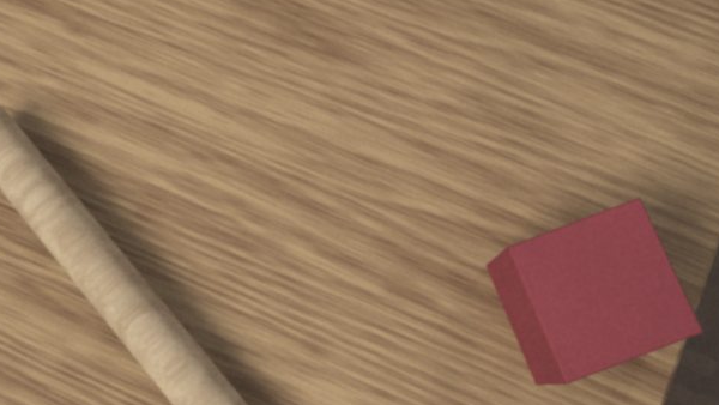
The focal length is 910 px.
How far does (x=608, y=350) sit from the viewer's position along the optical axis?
36.2cm

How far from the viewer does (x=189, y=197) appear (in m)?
0.428

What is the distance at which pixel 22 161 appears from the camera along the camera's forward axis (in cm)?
40.4

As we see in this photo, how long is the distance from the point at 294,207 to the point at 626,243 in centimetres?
14.8

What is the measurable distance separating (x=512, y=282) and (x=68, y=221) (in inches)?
7.66

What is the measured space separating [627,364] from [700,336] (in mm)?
876

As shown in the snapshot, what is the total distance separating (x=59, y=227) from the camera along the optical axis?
0.398 meters

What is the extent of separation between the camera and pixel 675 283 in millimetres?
368

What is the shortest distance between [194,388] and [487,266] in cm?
14.2

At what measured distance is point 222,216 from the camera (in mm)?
426

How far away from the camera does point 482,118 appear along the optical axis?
1.441 ft

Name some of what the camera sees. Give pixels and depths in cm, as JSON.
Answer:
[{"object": "cube", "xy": [592, 295], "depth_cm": 36.6}]

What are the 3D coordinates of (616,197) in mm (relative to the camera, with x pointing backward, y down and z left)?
(-433, -3, -119)

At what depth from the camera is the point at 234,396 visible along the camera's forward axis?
1.285ft

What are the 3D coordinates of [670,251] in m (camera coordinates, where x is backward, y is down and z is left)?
(-0.429, 0.022, -0.141)
